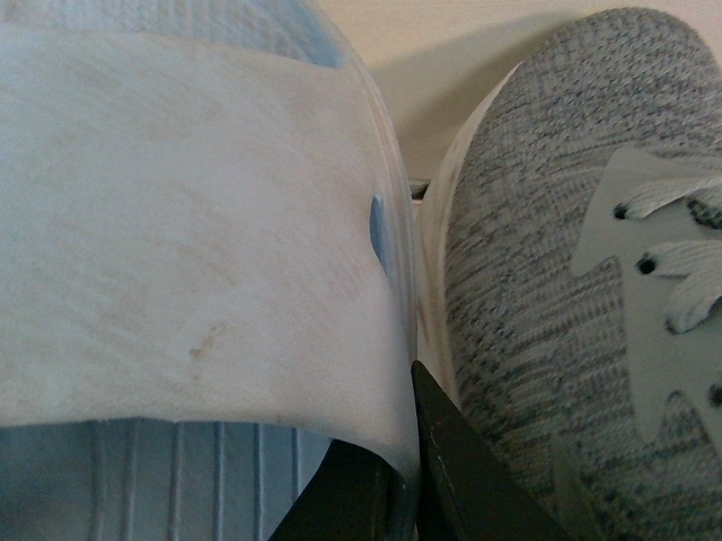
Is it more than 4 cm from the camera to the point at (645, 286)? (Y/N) Y
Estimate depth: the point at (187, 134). ~6.6 cm
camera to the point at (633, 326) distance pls ~7.9 cm
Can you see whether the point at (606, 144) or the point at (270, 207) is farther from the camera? the point at (606, 144)
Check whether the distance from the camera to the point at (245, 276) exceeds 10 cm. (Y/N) N
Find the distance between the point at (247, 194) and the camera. ~6.5 cm
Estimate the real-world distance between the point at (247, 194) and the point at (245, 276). ~1.2 cm
